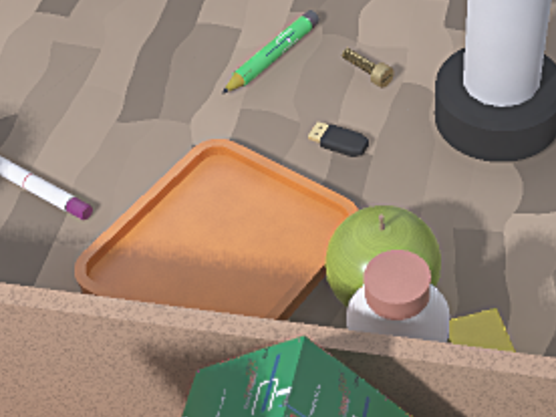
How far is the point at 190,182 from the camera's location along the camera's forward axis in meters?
0.618

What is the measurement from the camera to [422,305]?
42.9 cm

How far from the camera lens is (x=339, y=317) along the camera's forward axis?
544mm

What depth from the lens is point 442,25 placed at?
2.284 ft

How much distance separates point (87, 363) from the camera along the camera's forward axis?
449 millimetres

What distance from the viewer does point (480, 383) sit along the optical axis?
1.260ft
